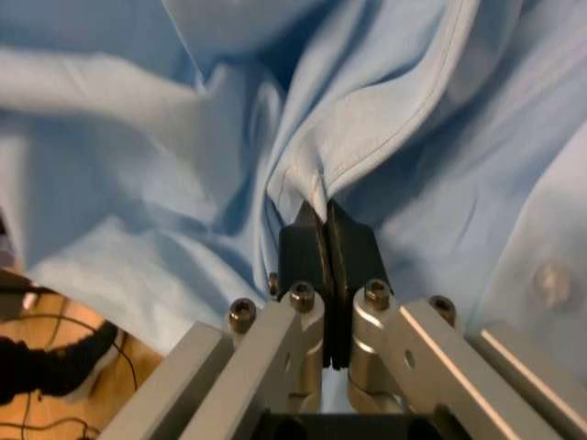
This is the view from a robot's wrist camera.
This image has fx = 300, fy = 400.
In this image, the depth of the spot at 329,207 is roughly thirteen centimetres.
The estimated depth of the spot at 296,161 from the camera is thirteen centimetres.
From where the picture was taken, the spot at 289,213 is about fourteen centimetres away.
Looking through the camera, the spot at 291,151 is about fourteen centimetres away.
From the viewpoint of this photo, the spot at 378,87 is twelve centimetres away.
